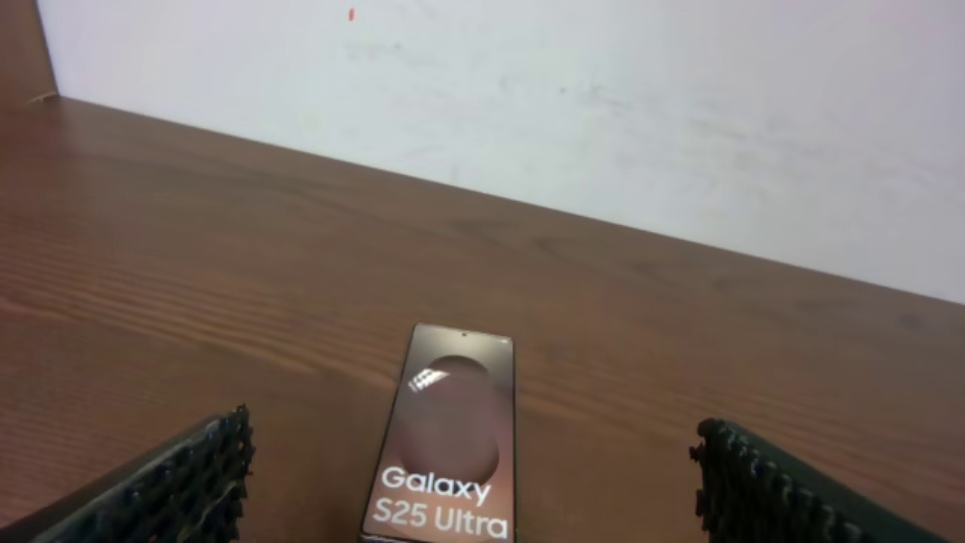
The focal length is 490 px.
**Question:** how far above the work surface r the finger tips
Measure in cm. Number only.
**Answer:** 16.3

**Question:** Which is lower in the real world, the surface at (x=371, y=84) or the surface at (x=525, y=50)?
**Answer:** surface at (x=371, y=84)

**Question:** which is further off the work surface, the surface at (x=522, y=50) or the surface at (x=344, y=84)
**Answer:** surface at (x=522, y=50)

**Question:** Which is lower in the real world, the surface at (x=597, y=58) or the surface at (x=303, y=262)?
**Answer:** surface at (x=303, y=262)

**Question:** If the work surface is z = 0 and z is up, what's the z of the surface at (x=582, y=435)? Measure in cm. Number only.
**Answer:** 0.0

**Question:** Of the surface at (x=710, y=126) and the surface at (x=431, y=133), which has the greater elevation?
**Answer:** surface at (x=710, y=126)

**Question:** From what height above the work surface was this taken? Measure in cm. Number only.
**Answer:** 24.0

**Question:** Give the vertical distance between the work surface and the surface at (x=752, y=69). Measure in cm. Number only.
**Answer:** 20.7

